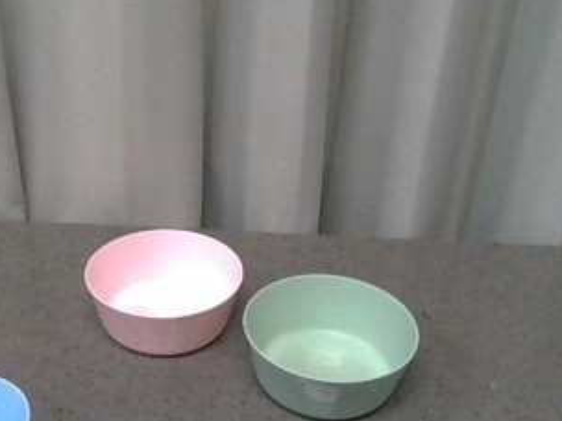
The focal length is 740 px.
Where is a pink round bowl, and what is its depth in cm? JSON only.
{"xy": [163, 285], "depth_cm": 61.2}
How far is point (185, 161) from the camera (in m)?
0.680
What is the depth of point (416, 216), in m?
0.702
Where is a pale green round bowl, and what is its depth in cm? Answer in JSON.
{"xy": [331, 336], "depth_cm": 55.4}
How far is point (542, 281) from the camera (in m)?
0.641
